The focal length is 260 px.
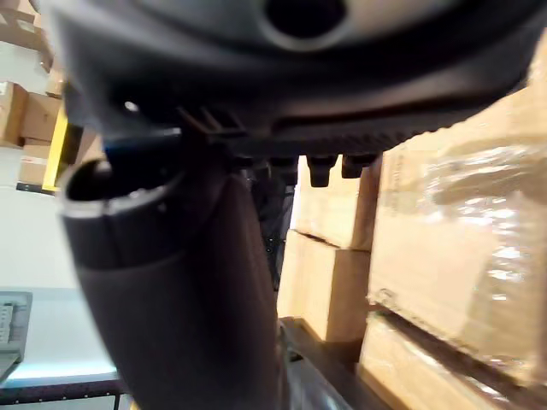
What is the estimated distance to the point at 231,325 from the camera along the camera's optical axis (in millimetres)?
62

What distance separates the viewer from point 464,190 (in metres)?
0.185

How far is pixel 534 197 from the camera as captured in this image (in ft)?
0.494

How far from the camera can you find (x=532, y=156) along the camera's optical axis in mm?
152

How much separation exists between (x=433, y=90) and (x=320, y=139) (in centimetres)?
2.6

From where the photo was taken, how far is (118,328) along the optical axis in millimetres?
56

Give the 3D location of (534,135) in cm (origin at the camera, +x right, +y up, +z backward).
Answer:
(15.2, 4.4, -15.2)

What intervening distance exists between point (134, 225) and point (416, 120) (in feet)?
0.211

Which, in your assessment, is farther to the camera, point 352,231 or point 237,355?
point 352,231

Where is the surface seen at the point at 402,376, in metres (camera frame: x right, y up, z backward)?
(0.101, -0.136, -0.211)

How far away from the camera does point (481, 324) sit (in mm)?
167

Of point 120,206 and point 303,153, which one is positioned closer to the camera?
point 120,206

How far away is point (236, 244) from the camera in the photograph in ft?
0.207

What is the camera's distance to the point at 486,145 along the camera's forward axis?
175 mm

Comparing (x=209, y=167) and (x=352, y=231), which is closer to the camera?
(x=209, y=167)

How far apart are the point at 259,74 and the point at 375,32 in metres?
0.021

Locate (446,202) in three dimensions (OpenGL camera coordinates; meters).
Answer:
(0.126, 0.005, -0.196)

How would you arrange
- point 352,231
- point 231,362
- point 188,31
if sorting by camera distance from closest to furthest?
1. point 188,31
2. point 231,362
3. point 352,231

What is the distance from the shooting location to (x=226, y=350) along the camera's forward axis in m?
0.062

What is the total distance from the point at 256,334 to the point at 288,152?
0.165 feet

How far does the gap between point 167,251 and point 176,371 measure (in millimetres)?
31

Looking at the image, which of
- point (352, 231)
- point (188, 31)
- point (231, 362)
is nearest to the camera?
point (188, 31)

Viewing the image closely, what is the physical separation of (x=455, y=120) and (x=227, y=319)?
0.071 metres
